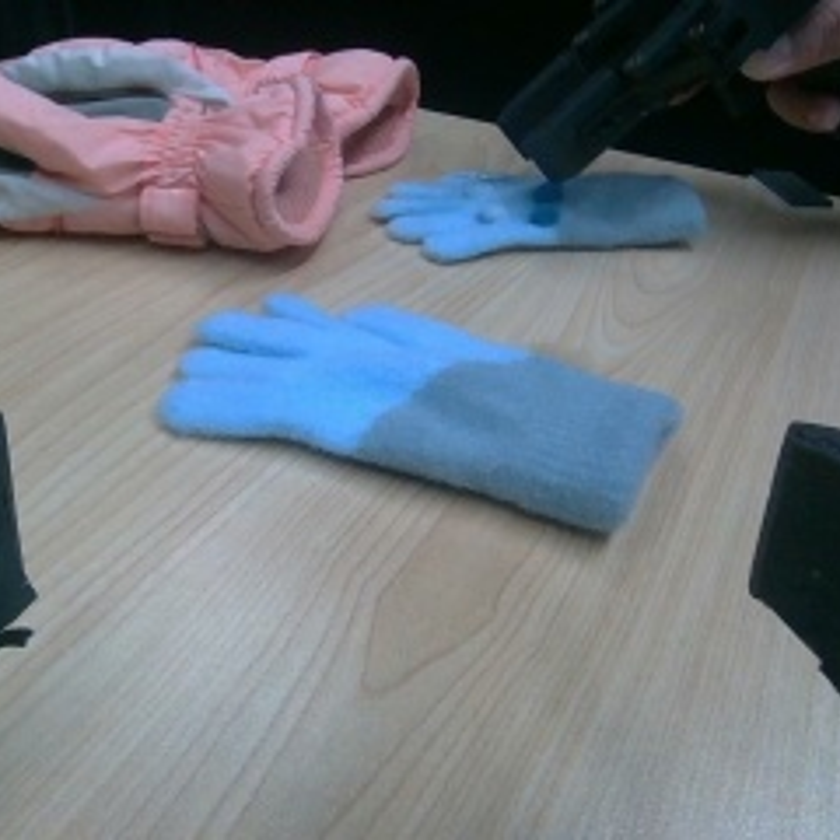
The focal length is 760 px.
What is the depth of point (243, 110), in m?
0.29
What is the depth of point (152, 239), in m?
0.29
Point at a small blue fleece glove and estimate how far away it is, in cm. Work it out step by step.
Location: (369, 383)
Edge pixels: (193, 348), (656, 457)
Apparent size = √((656 - 193)² + (457 - 348)²) = 476 px
Actual size ≈ 12.9 cm
Distance from the camera = focal length × actual size / apparent size = 760 × 12.9 / 476 = 20.6 cm
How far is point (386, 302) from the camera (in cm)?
26.7
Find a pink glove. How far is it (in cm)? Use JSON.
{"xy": [362, 78], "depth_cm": 34.8}
